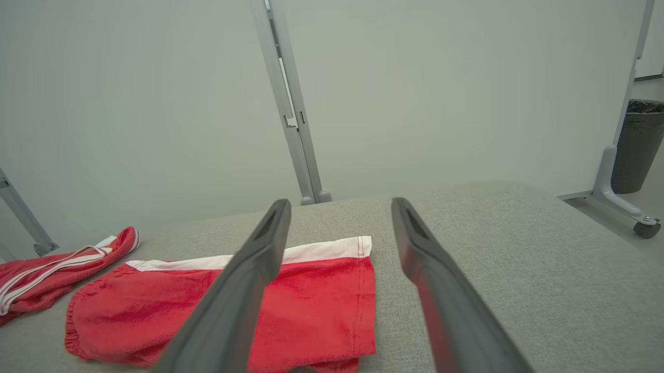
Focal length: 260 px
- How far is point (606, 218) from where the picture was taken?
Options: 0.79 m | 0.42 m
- 0.79 m
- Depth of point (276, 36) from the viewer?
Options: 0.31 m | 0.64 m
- 0.64 m
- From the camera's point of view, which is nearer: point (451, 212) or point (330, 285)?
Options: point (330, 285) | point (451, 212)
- point (330, 285)
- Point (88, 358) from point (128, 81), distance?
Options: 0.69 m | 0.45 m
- 0.69 m
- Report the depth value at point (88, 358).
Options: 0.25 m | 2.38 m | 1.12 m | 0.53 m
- 0.25 m
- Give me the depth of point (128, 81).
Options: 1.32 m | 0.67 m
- 0.67 m
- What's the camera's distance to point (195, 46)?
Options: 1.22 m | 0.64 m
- 0.64 m
